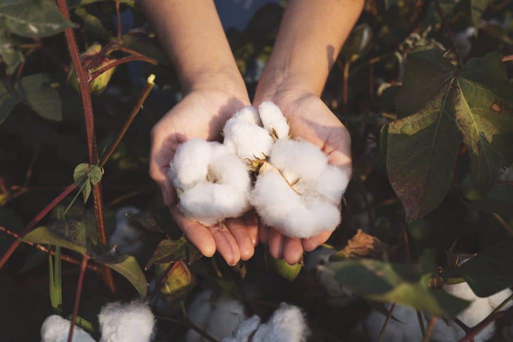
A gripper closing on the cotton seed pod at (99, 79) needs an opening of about 4 centimetres.
